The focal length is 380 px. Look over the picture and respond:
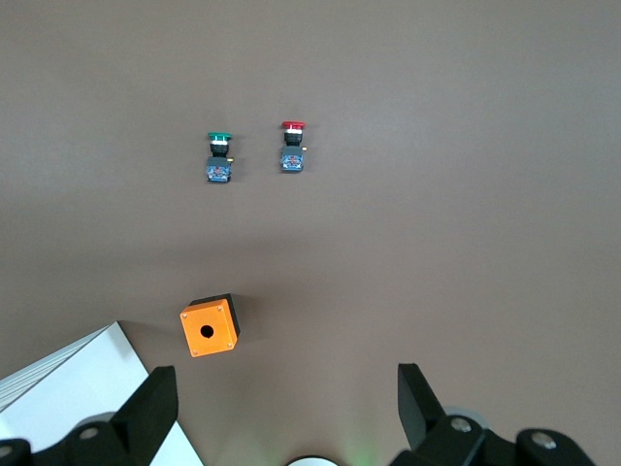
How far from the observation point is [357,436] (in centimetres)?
71.5

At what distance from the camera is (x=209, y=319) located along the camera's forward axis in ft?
2.01

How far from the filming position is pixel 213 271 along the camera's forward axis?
66.0 cm

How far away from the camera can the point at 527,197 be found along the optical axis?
64.1cm

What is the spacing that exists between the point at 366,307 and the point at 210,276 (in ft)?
0.93

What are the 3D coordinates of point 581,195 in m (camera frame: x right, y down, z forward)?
(0.463, -0.067, 0.640)

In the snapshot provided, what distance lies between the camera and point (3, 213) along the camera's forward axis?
640 millimetres

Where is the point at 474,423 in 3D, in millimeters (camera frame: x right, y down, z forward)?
(46, 53, 105)

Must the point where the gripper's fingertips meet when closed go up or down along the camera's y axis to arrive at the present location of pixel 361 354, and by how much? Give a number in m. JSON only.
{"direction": "down", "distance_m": 0.161}

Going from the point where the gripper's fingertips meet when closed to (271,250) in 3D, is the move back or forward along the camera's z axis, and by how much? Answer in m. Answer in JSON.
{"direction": "forward", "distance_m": 0.491}

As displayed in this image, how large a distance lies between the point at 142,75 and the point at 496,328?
75.2cm

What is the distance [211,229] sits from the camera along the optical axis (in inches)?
25.50

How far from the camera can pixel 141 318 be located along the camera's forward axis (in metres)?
0.67

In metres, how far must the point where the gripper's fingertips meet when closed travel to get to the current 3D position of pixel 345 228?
0.49

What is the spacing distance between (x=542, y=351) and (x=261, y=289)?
530 millimetres

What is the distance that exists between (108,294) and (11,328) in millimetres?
192

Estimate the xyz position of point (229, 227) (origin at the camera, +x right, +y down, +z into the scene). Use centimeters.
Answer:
(-14.3, -1.2, 64.7)

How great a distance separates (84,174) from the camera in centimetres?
63.1

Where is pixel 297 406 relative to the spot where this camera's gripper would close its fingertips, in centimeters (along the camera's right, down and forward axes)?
(-1.8, 26.4, 54.0)

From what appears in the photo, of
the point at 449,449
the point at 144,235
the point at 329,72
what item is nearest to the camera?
the point at 449,449

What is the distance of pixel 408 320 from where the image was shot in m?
0.68

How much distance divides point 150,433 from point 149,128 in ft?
1.94

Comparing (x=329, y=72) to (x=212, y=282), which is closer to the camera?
(x=329, y=72)

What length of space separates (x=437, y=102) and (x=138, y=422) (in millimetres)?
626

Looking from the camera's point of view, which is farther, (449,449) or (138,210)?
(138,210)

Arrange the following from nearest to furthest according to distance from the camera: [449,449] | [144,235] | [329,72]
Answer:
1. [449,449]
2. [329,72]
3. [144,235]
